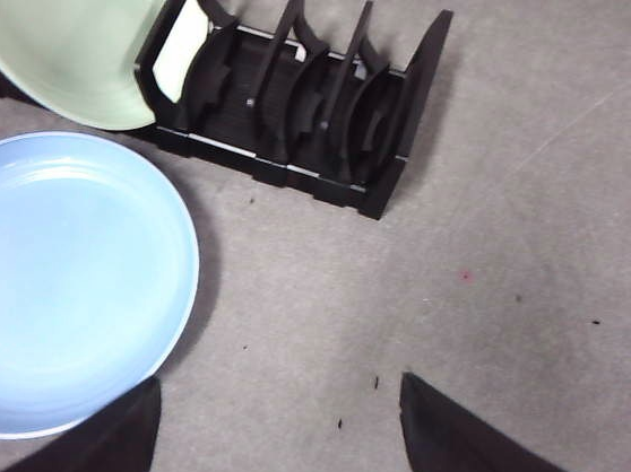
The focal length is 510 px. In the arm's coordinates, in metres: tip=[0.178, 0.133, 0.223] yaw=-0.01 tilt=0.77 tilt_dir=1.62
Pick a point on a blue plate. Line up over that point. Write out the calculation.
Blue plate: pixel (37, 277)
Going straight down, the gripper lands at: (295, 446)
Gap right in the picture: about -0.170 m
Gap up in the picture: about 0.104 m
Picture right, in the arm's axes = (cos(yaw), sin(yaw)) = (cos(-0.01), sin(-0.01)) = (1.000, -0.010)
Picture up, in the arm's axes = (-sin(yaw), cos(yaw)) = (0.010, 1.000)
Move = gap right * picture right + gap up * picture up = -0.170 * (1.000, -0.010) + 0.104 * (0.010, 1.000) = (-0.169, 0.106) m
Target = tip + move = (0.178, 0.133) + (-0.169, 0.106) = (0.009, 0.239) m
Length of the move = sqrt((-0.169)^2 + 0.106^2) = 0.199 m
Lined up to begin with (within 0.02 m)? 0.199 >= 0.02, so no
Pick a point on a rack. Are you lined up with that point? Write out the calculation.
Rack: pixel (331, 107)
Going straight down, the gripper lands at: (295, 446)
Gap right in the picture: about 0.023 m
Gap up in the picture: about 0.186 m
Picture right, in the arm's axes = (cos(yaw), sin(yaw)) = (cos(-0.01), sin(-0.01)) = (1.000, -0.010)
Picture up, in the arm's axes = (-sin(yaw), cos(yaw)) = (0.010, 1.000)
Move = gap right * picture right + gap up * picture up = 0.023 * (1.000, -0.010) + 0.186 * (0.010, 1.000) = (0.025, 0.186) m
Target = tip + move = (0.178, 0.133) + (0.025, 0.186) = (0.203, 0.319) m
Length of the move = sqrt(0.025^2 + 0.186^2) = 0.188 m
Lined up (within 0.02 m)? 0.188 >= 0.02, so no
